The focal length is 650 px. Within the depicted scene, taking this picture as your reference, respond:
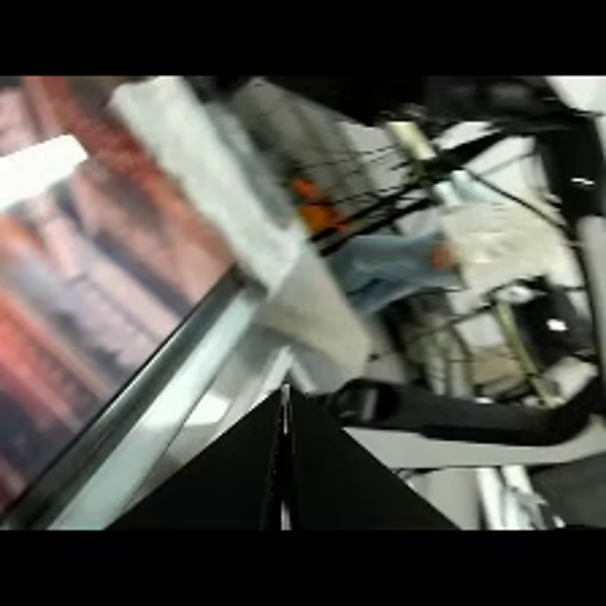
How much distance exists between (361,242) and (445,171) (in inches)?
18.13

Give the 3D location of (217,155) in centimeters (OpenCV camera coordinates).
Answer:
(-9.6, -23.5, 96.9)

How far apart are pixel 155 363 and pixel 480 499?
1.058 metres

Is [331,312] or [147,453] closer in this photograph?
[147,453]

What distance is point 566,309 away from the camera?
2920mm

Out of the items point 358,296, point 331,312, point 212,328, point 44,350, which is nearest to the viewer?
point 44,350

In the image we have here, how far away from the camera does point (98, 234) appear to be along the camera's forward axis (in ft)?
2.149

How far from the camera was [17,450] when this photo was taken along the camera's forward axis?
483 mm

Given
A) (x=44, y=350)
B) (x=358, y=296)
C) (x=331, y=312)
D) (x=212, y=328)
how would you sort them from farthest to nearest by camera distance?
(x=358, y=296) > (x=331, y=312) > (x=212, y=328) > (x=44, y=350)

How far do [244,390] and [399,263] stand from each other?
1.545m

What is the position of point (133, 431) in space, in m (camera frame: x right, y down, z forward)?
(-0.133, 0.106, 0.580)

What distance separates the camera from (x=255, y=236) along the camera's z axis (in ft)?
3.211

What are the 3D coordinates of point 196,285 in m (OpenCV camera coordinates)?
(-0.104, -0.033, 0.786)

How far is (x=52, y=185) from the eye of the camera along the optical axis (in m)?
0.621

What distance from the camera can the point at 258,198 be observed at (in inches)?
41.38

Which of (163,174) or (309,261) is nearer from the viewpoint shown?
(163,174)

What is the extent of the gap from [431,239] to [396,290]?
248 mm

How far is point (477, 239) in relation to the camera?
2.087 m

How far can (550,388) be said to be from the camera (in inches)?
117.27

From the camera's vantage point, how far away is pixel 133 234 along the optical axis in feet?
2.325

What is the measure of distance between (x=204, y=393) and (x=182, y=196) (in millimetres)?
275

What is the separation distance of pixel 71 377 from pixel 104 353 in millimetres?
53

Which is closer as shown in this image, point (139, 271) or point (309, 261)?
point (139, 271)
